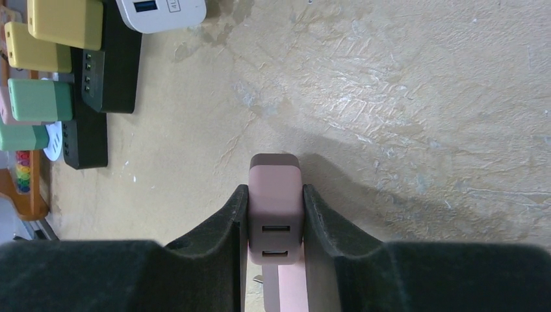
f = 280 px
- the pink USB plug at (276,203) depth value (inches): 5
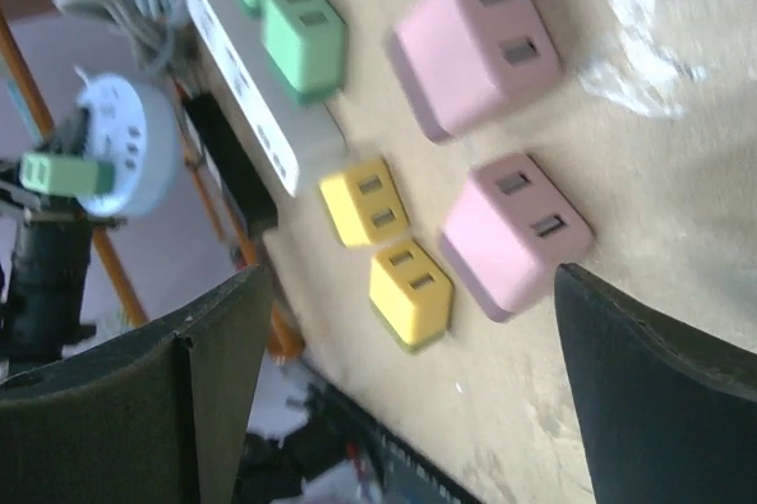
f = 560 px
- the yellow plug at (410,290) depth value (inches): 10
